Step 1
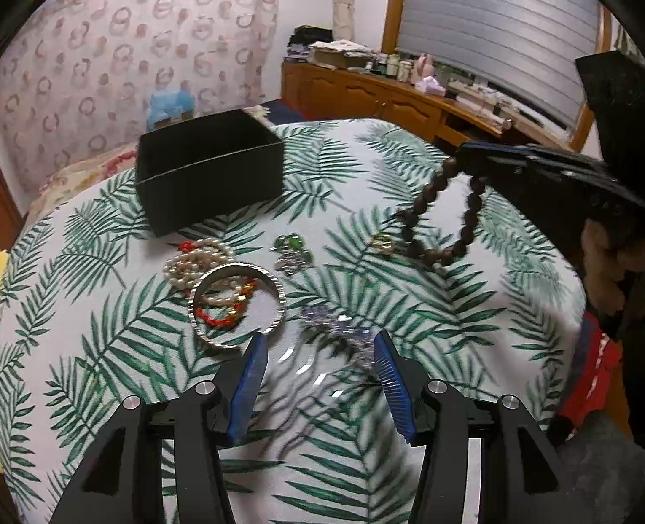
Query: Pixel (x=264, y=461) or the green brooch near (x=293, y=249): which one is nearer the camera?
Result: pixel (x=264, y=461)
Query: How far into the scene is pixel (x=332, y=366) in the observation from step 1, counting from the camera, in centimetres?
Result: 14 cm
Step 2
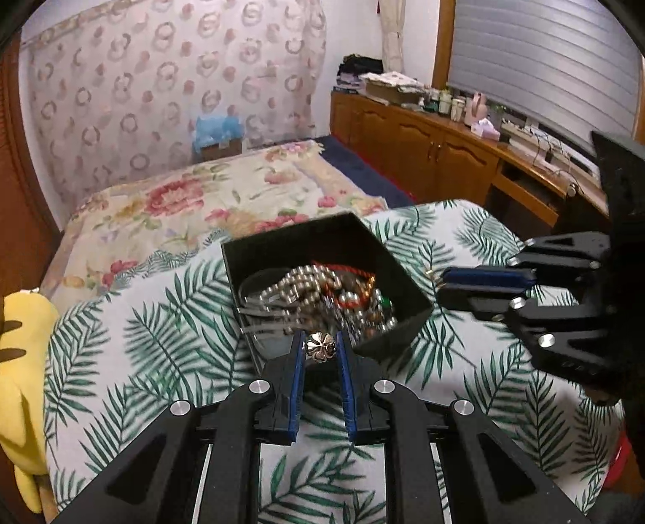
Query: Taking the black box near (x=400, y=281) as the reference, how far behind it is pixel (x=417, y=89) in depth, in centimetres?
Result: 115 cm
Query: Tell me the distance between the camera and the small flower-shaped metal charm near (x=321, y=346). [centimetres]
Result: 12 cm
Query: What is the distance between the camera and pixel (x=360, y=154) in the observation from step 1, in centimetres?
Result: 32 cm
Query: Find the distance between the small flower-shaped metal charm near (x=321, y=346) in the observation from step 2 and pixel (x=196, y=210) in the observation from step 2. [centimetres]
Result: 88 cm
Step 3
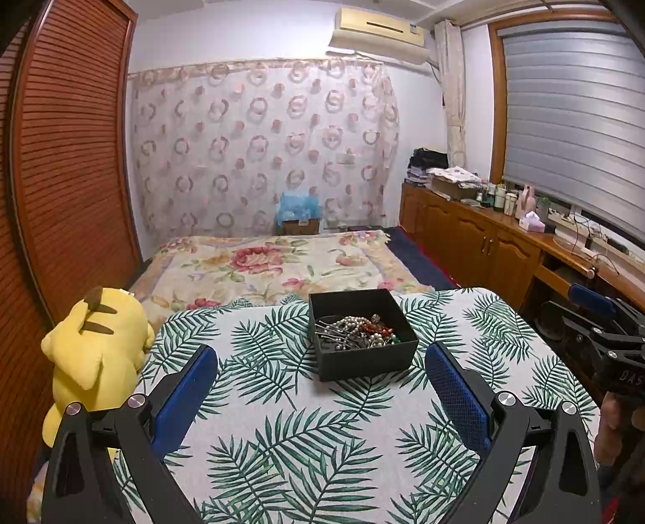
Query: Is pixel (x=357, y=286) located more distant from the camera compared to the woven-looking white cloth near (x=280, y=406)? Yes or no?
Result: yes
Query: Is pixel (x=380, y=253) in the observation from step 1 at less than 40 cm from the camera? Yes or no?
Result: yes
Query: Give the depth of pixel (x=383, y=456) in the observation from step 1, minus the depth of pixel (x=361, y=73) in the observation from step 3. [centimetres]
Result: -167 cm
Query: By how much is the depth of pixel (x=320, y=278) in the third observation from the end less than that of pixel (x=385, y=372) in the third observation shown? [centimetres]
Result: 14 cm
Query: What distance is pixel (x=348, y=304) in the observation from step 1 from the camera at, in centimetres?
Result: 17 cm
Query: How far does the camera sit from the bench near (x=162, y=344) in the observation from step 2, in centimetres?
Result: 19 cm
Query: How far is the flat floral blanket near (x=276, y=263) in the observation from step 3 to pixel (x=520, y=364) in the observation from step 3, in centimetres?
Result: 108 cm
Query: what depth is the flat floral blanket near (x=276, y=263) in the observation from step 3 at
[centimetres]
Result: 123 cm
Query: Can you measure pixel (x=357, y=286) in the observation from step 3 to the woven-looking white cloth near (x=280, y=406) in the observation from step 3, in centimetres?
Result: 80 cm
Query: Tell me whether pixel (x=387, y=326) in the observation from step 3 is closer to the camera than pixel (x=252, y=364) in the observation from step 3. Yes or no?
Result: no
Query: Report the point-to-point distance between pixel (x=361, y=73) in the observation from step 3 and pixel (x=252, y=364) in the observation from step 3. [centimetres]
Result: 232 cm
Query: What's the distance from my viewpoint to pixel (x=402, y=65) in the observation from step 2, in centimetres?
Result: 155 cm
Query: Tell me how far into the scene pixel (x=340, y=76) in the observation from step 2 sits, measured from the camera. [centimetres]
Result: 176 cm
